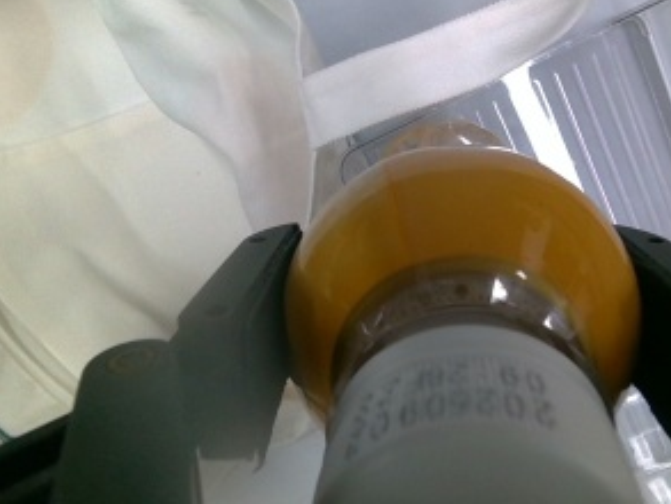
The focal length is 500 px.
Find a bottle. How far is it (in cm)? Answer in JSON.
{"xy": [463, 303], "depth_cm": 6.8}
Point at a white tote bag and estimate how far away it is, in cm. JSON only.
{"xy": [106, 122], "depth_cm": 26.4}
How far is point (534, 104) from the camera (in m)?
0.252
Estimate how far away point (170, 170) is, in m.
0.269
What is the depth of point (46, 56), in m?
0.257
